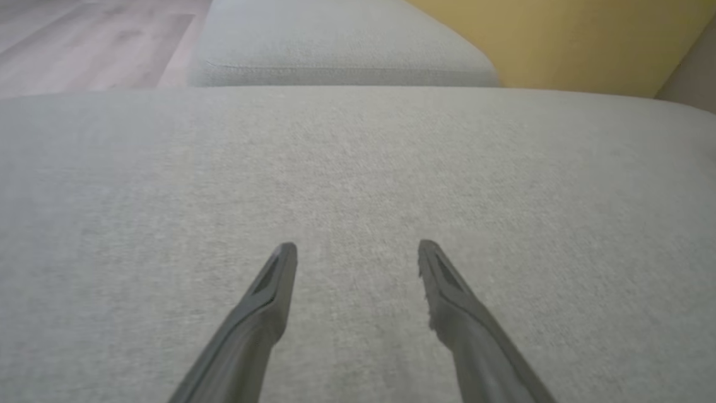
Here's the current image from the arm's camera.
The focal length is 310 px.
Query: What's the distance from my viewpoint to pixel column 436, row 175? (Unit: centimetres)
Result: 21 centimetres.
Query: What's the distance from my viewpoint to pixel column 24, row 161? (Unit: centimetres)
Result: 19 centimetres.
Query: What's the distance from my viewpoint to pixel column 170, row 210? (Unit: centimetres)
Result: 17 centimetres.
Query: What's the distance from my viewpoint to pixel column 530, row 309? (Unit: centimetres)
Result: 14 centimetres.
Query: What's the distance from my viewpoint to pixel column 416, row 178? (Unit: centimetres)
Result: 21 centimetres.
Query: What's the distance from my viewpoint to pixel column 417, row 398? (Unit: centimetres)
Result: 11 centimetres.
